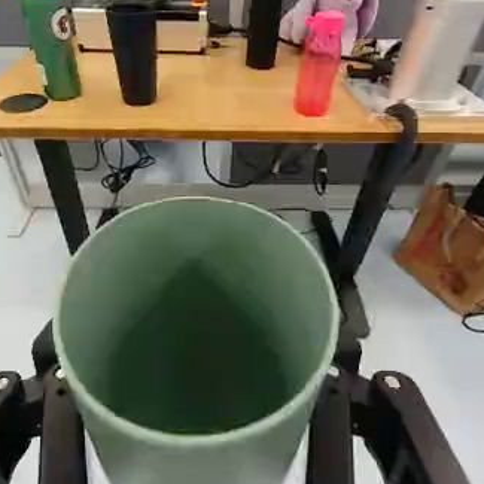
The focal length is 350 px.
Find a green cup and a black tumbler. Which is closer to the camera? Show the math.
Green cup: pixel (204, 478), depth: about 8.0 cm
Black tumbler: pixel (136, 52), depth: about 64.8 cm
Comparison: 8.0 < 64.8
Answer: green cup
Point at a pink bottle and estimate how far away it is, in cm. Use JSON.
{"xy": [317, 67], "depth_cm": 63.2}
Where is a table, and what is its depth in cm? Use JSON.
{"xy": [201, 115], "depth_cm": 68.6}
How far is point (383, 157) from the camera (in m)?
0.703
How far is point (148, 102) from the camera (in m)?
0.717
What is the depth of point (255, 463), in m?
0.081
